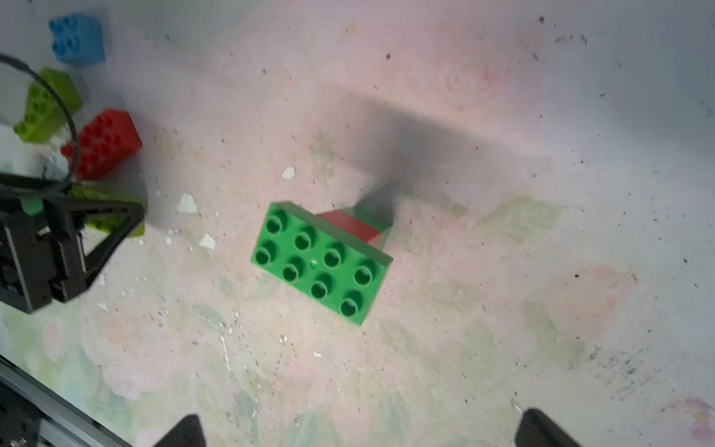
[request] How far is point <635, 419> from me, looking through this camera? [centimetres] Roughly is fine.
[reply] I'd estimate 22 cm.
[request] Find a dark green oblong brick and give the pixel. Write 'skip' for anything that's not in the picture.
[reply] <319, 261>
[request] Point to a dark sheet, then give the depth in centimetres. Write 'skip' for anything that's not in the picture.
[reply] skip
